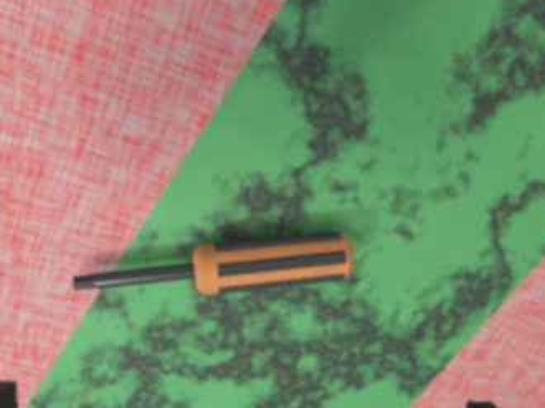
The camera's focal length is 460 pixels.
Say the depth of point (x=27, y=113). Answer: 19 cm
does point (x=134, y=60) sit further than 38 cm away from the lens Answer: No
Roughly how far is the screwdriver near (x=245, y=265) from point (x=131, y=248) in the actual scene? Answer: 6 cm
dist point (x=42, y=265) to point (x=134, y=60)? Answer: 10 cm
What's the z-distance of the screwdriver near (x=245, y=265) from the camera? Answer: 21 cm
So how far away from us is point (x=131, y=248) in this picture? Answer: 22 cm
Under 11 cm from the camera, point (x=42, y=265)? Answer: No
